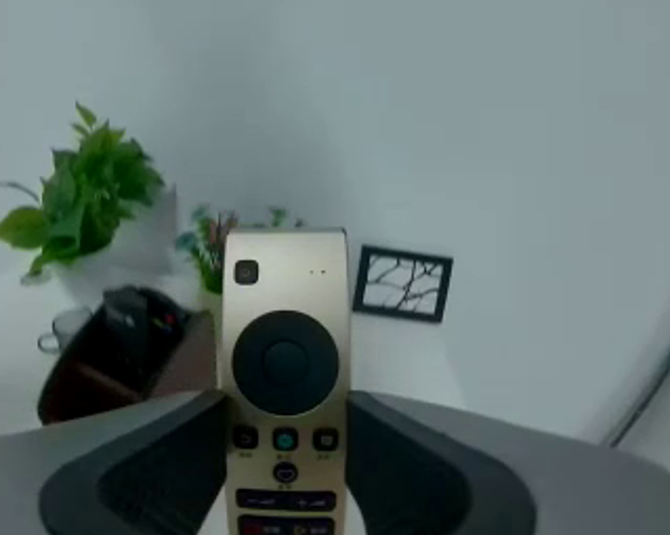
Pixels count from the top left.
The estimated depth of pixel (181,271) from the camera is 54.0 centimeters.
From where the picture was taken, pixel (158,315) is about 23.4 centimeters away.
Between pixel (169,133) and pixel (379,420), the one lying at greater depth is pixel (169,133).
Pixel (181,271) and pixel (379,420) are 54.0 centimeters apart.
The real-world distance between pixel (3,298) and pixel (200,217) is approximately 39.8 centimeters.
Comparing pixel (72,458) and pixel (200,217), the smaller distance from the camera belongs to pixel (72,458).
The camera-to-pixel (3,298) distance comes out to 36.5 centimeters.
